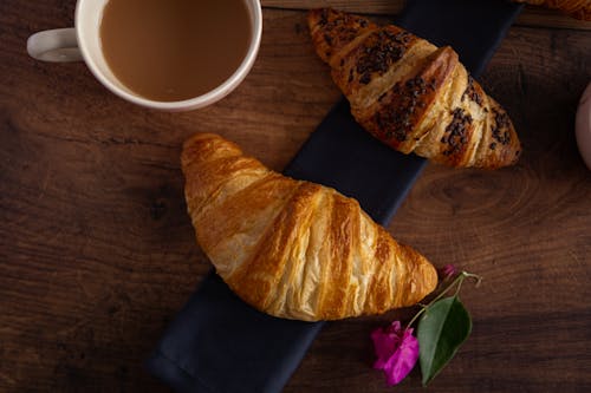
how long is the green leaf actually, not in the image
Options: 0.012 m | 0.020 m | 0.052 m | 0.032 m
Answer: 0.052 m
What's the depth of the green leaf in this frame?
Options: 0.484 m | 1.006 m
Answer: 0.484 m
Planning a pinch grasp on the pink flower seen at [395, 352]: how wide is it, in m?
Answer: 0.023 m
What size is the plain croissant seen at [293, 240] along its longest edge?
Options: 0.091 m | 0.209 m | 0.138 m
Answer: 0.138 m
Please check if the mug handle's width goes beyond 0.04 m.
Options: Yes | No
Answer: No
